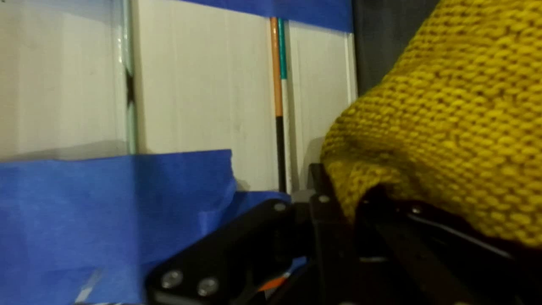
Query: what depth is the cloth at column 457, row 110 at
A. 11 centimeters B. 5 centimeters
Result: A. 11 centimeters
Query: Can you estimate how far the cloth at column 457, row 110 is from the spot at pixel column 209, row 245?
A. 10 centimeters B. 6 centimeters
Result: A. 10 centimeters
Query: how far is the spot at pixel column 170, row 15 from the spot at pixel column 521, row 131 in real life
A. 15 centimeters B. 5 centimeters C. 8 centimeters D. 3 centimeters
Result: A. 15 centimeters
